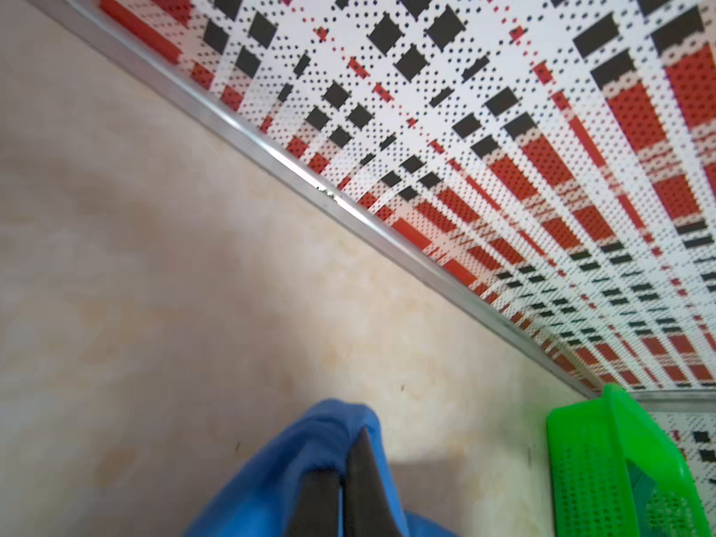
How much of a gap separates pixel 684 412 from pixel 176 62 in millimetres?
1027

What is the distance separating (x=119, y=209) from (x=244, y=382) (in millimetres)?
145

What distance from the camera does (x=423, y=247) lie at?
45.6cm

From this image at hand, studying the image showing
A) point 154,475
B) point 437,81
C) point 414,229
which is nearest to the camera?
point 154,475

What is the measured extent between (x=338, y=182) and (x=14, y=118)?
27.7 cm

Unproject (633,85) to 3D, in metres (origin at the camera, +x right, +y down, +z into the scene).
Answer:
(0.215, -0.134, 0.249)

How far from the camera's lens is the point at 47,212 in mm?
173

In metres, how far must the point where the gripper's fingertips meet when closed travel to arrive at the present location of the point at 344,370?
0.19

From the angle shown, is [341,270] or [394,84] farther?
[341,270]

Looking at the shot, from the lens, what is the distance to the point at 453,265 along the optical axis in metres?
0.48

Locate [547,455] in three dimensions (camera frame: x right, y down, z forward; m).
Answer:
(0.288, 0.267, 0.482)

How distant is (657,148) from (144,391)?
1.476ft

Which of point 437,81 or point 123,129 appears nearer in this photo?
point 123,129

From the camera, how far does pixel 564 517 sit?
423 mm

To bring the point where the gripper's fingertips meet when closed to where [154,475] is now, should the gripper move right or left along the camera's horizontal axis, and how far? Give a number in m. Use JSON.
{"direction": "left", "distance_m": 0.114}

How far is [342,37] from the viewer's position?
248 millimetres

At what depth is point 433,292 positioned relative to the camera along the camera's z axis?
411 mm

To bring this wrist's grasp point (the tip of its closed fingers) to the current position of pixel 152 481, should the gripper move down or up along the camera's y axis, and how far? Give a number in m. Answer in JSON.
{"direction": "down", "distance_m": 0.067}

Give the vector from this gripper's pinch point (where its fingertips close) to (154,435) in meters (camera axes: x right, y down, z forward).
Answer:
(-0.118, 0.046, 0.084)

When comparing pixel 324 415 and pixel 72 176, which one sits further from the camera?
pixel 72 176

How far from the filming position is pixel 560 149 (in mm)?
304

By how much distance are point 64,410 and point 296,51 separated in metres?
0.29

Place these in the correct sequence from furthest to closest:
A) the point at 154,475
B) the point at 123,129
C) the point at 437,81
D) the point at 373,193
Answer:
the point at 373,193 > the point at 437,81 > the point at 123,129 > the point at 154,475

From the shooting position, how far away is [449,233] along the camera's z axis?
1.424ft

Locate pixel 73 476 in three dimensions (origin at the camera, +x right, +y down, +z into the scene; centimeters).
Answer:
(-15.1, 10.3, 15.1)

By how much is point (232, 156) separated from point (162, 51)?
117 mm

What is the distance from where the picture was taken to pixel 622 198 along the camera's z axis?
33.7 cm
